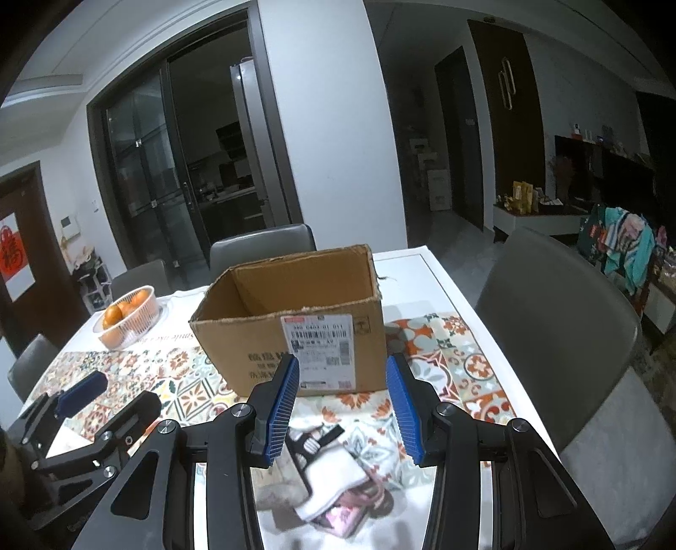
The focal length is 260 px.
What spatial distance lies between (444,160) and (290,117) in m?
2.736

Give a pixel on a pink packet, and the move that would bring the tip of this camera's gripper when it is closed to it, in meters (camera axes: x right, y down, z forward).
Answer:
(351,514), offset (0.008, 0.166, 0.043)

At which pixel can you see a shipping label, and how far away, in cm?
(321, 343), 28.4 cm

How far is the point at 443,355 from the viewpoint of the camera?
1.197 ft

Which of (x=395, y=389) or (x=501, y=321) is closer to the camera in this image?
(x=395, y=389)

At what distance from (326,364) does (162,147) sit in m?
1.906

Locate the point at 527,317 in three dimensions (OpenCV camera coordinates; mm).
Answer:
(317, 44, 364)

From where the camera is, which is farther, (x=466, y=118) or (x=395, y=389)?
(x=466, y=118)

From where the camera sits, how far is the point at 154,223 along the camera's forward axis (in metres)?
1.571

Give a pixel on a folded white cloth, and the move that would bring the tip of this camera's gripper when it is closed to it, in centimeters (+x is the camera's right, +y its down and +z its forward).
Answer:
(334, 470), offset (-0.8, 13.9, 8.4)

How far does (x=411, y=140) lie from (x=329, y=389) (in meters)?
3.869

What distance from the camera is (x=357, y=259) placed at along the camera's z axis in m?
0.387

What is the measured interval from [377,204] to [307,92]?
76.6 cm

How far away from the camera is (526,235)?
39.3 centimetres

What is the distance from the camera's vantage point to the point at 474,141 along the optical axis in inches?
87.45

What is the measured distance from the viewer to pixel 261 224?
3432 millimetres

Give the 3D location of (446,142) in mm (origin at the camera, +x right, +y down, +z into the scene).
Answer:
(1423, -2013, 2913)

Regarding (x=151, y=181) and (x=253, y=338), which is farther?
(x=151, y=181)

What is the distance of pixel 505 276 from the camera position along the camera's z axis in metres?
0.446

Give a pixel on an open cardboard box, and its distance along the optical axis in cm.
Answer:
(271, 339), 28.3 cm

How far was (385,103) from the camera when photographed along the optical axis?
1.134 meters
